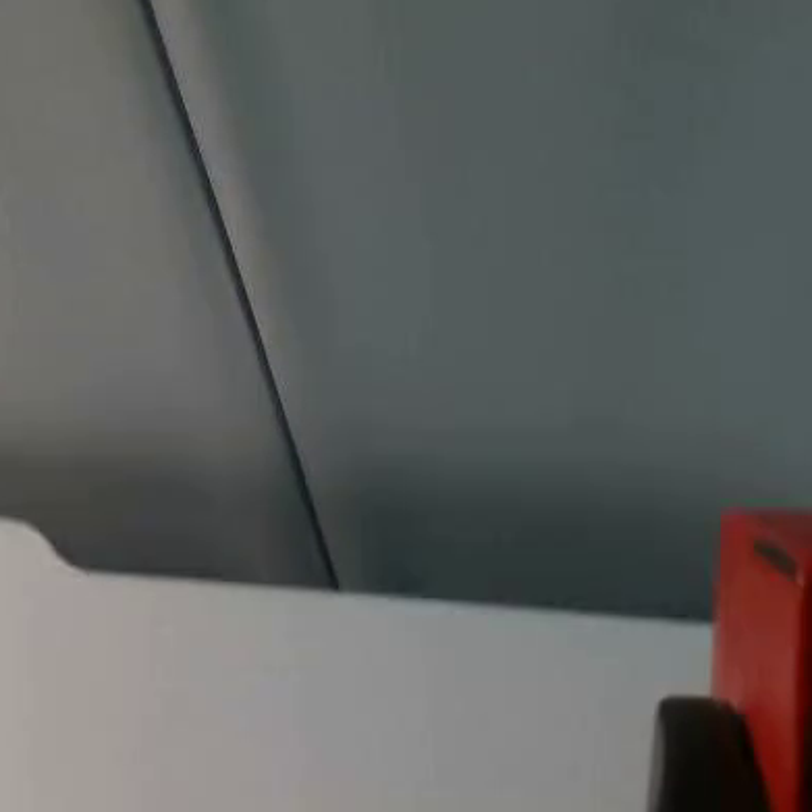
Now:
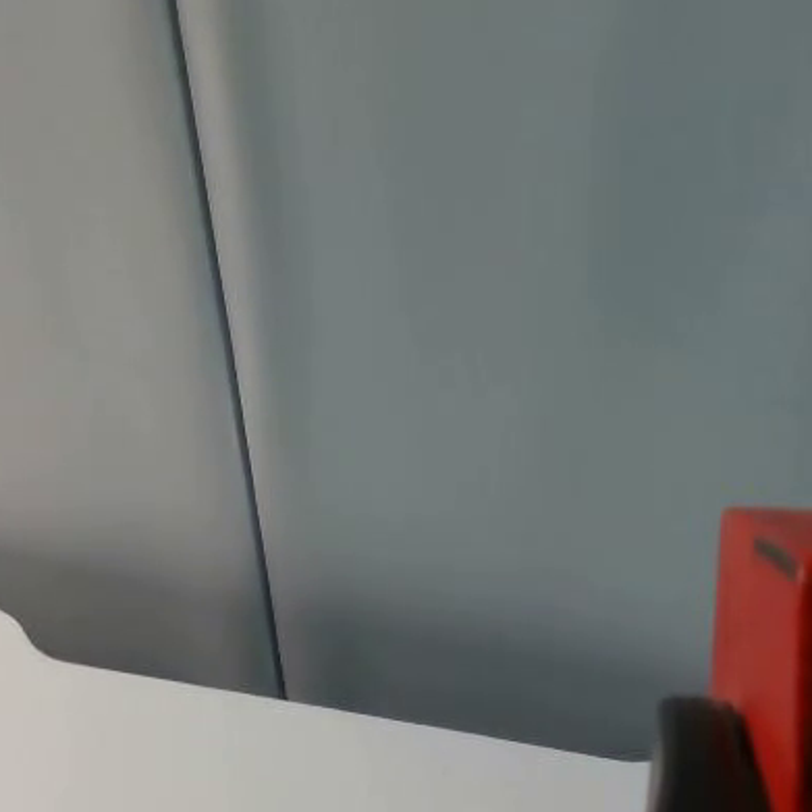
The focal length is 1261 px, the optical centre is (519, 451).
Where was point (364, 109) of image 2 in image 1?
out of view
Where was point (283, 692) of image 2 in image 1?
[329, 578]
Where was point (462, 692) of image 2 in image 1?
[519, 563]
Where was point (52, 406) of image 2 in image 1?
[33, 295]
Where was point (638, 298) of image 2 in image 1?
[678, 98]
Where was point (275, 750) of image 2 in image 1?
[323, 646]
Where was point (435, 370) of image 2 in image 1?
[449, 212]
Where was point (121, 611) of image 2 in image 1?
[146, 509]
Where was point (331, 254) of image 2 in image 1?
[313, 85]
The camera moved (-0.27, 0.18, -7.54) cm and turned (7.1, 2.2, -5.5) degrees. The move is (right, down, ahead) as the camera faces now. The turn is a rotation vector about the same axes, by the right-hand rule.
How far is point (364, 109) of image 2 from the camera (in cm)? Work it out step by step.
Same point in image 1: out of view, so can't triangulate
Estimated depth ≈ 55.2 cm
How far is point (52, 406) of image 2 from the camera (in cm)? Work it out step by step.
Same point in image 1: (33, 295)
Lens distortion: small
Without the rotation = (33, 295) rotated by (-7.1, -2.2, 5.5) degrees = (-8, 402)
Shift in x = -8 − 52 = -60 px
Pixels from centre = -8 − 519 = -527 px
Depth = (focal length × move right − pixels from centre × move ahead) / shift = (1261 × (-0.27) − (-527) × (-7.54)) / (-60) = (-340.47 − 3973.58) / (-60) = -4314.05 / (-60) = 71.9 cm
